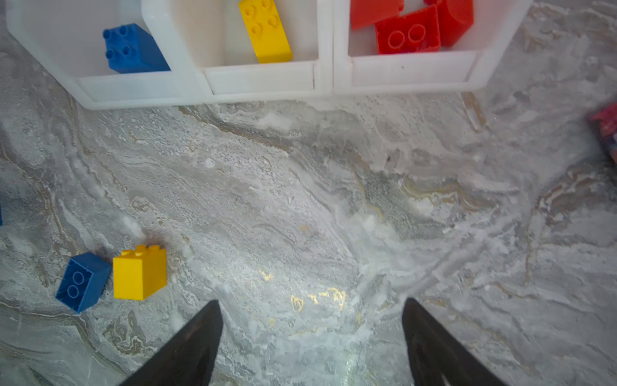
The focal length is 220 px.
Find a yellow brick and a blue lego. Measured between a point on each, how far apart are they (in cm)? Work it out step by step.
Yellow brick: pixel (260, 13), depth ≈ 19.6 cm
Blue lego: pixel (133, 54), depth ≈ 19.0 cm
Offset in the image plane ≈ 11.6 cm
Depth offset = 19.6 - 19.0 = 0.6 cm
Total distance = sqrt(offset in the image plane^2 + depth offset^2) = sqrt(11.6^2 + 0.6^2) = 11.6 cm
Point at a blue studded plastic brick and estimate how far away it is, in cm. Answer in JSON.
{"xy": [86, 274], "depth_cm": 23.3}
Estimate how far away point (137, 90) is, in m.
0.195
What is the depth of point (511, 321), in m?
0.205
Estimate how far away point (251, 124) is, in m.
0.225
